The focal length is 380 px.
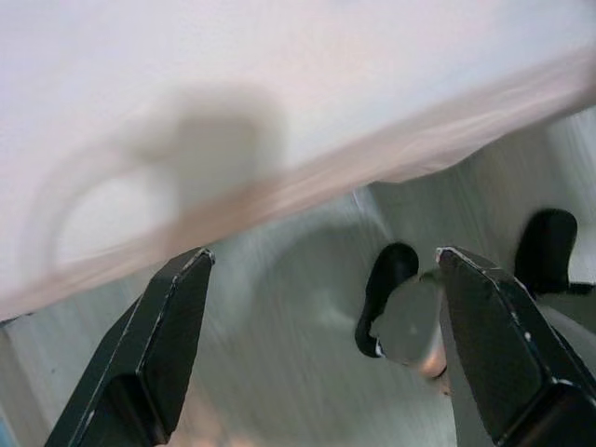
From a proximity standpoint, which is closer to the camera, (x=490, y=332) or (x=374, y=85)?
(x=490, y=332)

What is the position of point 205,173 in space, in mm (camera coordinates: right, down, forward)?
(-41, -21, 163)

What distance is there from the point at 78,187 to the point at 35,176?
2.2 centimetres

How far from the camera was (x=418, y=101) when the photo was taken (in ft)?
0.487

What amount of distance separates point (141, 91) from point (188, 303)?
0.363 feet

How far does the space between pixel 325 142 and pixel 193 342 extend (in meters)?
0.098

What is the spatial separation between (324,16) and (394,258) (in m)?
0.500

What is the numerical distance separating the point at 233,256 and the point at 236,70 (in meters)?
0.528

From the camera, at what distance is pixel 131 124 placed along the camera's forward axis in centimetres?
16.3

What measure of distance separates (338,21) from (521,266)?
22.73 inches

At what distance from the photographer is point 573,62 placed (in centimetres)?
13.6

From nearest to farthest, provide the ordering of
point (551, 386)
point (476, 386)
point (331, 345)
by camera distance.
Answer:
1. point (551, 386)
2. point (476, 386)
3. point (331, 345)

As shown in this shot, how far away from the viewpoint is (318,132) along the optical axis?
0.156 m

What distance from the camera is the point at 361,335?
2.064 ft

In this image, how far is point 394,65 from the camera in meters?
0.144

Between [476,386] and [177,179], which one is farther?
[177,179]

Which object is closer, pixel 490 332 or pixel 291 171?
pixel 490 332

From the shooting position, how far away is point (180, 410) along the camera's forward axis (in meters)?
0.084

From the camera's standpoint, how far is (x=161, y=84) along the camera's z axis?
15.8cm

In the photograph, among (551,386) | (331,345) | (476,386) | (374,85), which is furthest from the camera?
(331,345)

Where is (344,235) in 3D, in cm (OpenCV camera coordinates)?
(7.3, 2.1, 63.7)

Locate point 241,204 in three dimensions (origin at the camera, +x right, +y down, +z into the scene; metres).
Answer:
(-0.027, -0.008, 0.171)

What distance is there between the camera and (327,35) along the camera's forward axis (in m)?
0.147
